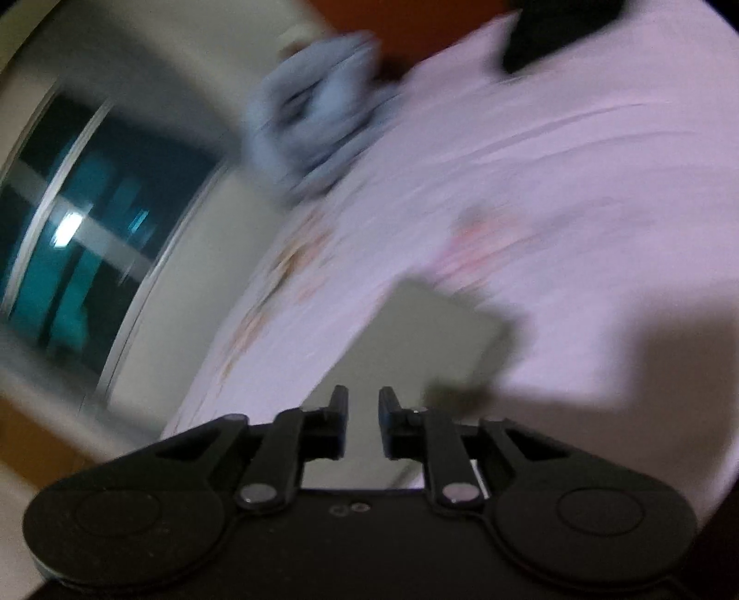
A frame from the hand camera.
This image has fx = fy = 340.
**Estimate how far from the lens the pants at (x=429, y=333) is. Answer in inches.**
9.5

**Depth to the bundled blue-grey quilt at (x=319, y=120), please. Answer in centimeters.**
79.9

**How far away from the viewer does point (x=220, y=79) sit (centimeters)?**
147.4

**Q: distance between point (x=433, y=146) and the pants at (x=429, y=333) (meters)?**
0.341

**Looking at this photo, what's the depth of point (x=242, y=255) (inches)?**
69.0

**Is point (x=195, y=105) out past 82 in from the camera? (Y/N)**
N

